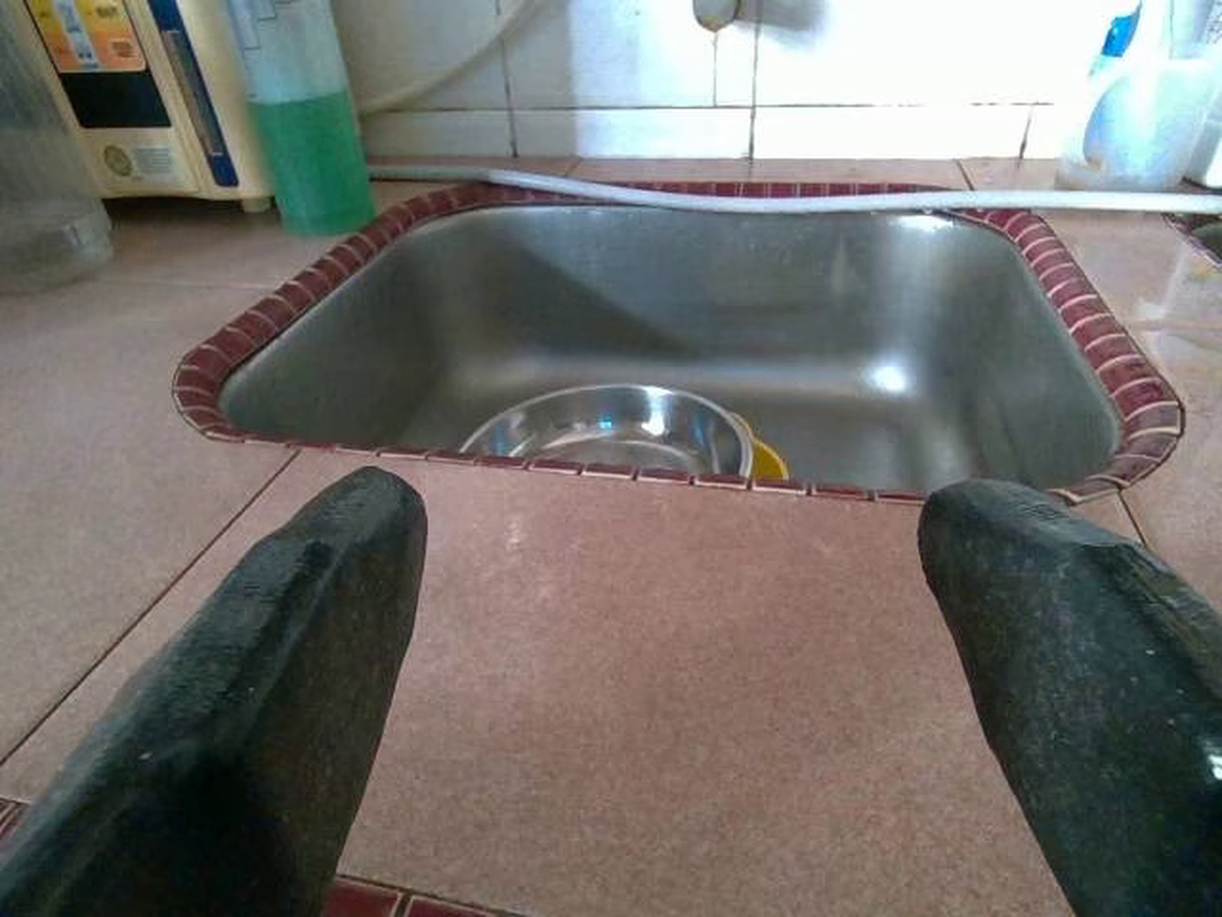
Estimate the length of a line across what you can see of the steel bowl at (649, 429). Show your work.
Physical size ≈ 15.7 cm
Edges: (497, 415), (753, 440)
Size in the image = √((753 - 497)² + (440 - 415)²) = 257 px
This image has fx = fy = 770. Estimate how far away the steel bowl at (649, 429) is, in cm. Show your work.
Distance = focal length × physical size / size in the image = 770 × 15.7 / 257 = 47.0 cm
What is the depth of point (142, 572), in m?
0.245
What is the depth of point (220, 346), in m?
0.382
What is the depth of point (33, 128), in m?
0.429
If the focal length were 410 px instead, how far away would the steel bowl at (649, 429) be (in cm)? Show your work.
Distance = focal length × physical size / size in the image = 410 × 15.7 / 257 = 25.0 cm
